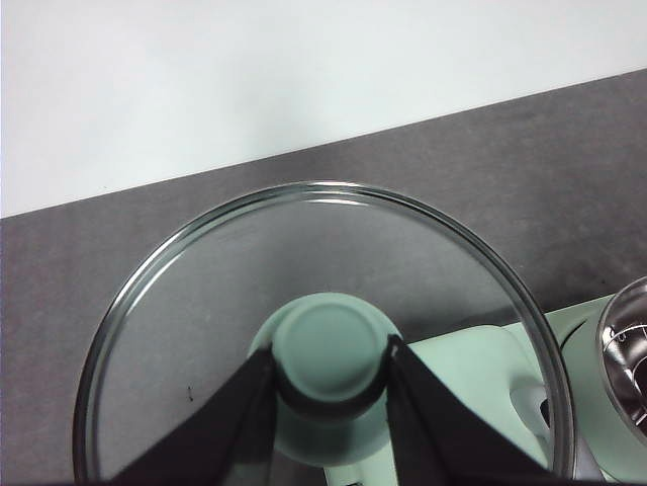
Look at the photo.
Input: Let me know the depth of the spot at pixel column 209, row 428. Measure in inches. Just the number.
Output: 3.1
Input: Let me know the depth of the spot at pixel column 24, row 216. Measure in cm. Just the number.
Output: 58.0
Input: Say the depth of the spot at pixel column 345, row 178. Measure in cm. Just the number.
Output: 59.5
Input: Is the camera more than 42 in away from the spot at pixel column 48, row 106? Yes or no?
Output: no
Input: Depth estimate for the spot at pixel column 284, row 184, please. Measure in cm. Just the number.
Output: 17.9
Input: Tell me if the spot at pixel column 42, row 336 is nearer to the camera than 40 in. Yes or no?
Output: yes
